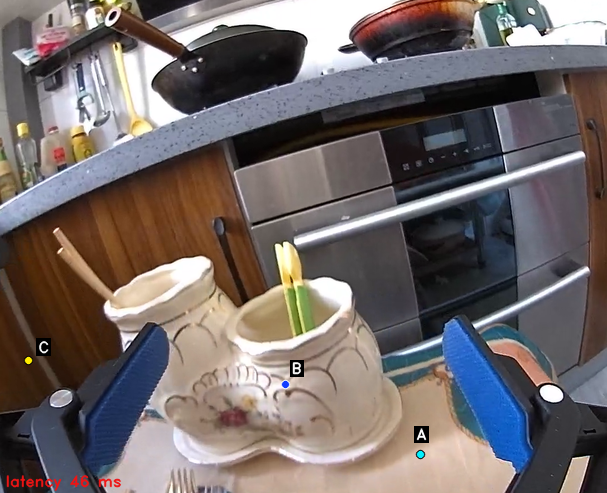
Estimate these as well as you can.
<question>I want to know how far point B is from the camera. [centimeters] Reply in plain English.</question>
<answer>Roughly 17.7 centimeters.</answer>
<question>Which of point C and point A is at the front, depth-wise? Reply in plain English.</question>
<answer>Point A is nearer the lens.</answer>
